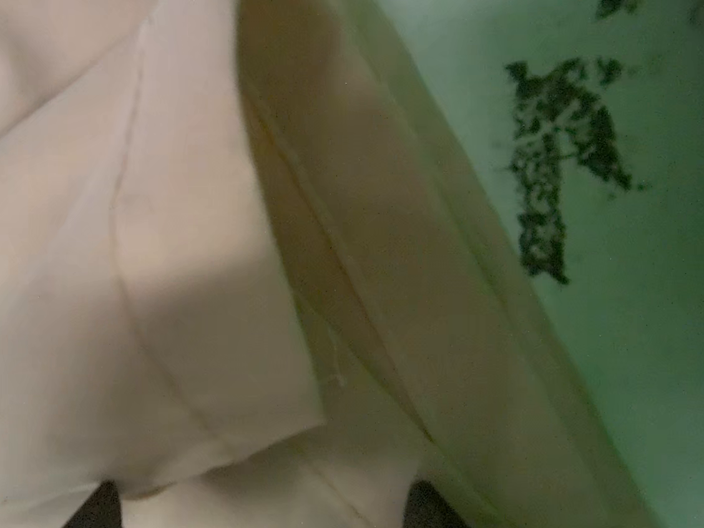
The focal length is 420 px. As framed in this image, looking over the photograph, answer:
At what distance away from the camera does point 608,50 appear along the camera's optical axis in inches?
4.14

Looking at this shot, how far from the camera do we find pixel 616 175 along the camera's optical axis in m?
0.105

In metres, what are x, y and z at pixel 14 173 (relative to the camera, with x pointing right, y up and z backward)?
(-0.087, 0.022, -0.093)

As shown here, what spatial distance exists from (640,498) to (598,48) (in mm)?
92

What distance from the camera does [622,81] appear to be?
0.105 m

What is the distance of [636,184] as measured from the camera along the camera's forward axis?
0.345ft

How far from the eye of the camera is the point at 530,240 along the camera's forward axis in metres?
0.106

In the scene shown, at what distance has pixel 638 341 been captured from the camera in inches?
4.14

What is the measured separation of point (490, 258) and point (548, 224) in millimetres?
14

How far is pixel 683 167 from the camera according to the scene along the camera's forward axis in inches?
4.12

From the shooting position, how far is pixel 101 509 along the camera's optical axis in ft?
0.244

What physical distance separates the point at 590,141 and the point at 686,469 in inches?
2.68

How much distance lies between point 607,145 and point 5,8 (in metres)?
0.159

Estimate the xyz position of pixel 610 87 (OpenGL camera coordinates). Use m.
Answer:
(0.054, 0.036, -0.105)

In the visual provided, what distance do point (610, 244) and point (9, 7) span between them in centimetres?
16.6

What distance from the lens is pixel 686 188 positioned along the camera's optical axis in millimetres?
105

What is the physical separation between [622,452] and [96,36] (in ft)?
0.510

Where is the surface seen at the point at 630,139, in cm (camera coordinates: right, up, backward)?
(5.8, 2.5, -10.5)
